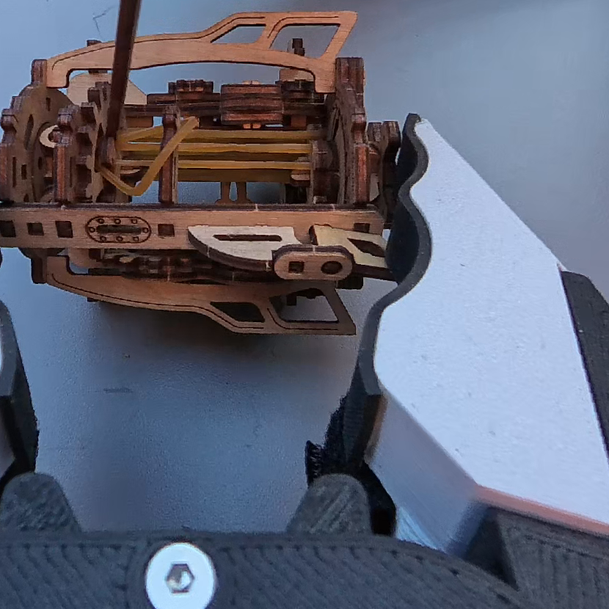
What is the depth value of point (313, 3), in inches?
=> 8.9 inches
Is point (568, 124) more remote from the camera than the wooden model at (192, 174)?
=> yes
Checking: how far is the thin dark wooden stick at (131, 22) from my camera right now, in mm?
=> 95 millimetres
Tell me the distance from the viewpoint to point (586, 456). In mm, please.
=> 75 millimetres
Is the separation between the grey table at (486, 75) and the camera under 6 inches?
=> no
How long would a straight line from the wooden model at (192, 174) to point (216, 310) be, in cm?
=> 3.2 centimetres
